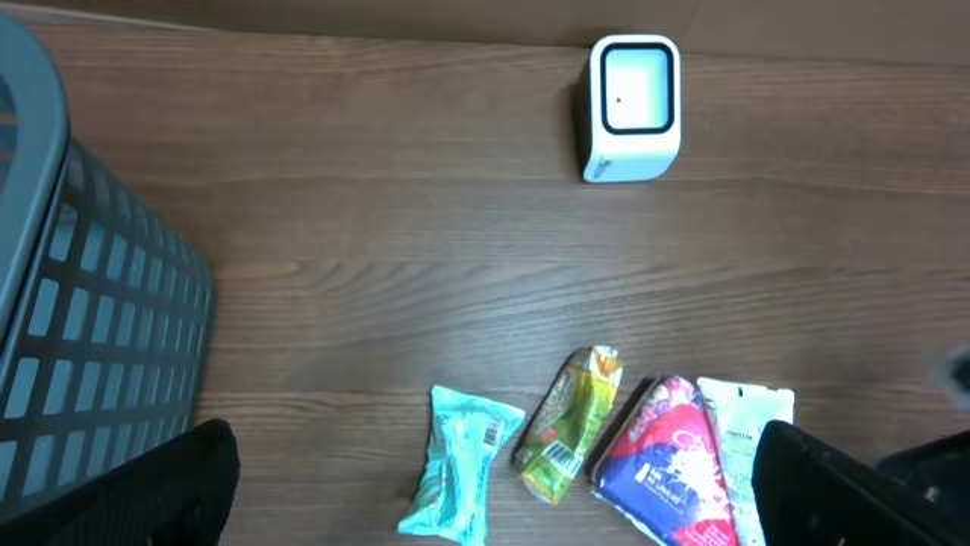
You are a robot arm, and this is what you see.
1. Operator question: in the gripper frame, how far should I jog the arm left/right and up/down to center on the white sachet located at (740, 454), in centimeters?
22.8 cm to the right, 27.0 cm down
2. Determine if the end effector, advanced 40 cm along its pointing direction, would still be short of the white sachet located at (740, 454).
nope
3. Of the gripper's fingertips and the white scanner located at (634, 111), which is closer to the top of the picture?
the white scanner located at (634, 111)
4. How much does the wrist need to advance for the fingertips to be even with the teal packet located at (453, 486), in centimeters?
22.2 cm
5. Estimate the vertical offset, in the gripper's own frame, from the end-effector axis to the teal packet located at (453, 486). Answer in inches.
10.6 in down
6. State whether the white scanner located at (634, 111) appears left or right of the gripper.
right
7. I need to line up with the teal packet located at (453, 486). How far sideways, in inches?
1.2 in to the left
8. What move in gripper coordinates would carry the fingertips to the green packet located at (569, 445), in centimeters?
6.6 cm to the right, 23.4 cm down, 23.3 cm forward
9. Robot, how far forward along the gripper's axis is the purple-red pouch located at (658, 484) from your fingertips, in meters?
0.215 m
